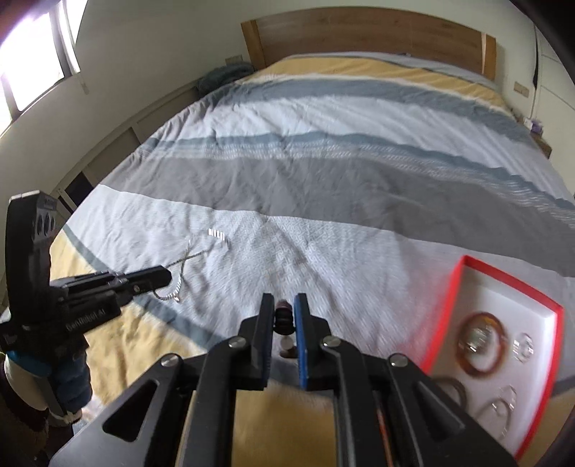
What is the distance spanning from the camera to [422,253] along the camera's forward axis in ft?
0.76

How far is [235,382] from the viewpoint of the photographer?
0.07m

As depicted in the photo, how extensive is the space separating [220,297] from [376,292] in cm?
17.7

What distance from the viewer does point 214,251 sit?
29.4 cm

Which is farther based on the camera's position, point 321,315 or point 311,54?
point 311,54

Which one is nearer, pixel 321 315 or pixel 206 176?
pixel 321 315

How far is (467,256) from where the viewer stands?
0.18m

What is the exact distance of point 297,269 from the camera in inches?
9.97

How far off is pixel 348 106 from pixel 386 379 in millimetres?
674

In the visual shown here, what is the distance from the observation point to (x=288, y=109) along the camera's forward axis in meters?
0.59

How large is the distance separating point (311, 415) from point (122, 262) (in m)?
0.37

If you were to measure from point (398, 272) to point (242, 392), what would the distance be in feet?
0.69

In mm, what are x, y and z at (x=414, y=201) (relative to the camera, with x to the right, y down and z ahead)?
(190, -60, 281)

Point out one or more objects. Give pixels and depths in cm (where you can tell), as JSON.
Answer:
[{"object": "wooden headboard", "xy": [359, 32]}, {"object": "brown bead bracelet", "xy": [283, 316]}, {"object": "amber bangle", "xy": [482, 345]}, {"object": "box", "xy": [452, 298], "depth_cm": 16.2}]

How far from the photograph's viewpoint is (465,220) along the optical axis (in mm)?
243

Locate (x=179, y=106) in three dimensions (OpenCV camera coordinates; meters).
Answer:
(-0.813, -1.053, 1.332)

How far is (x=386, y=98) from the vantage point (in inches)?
22.52

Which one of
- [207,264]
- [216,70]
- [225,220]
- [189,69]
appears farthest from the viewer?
[216,70]
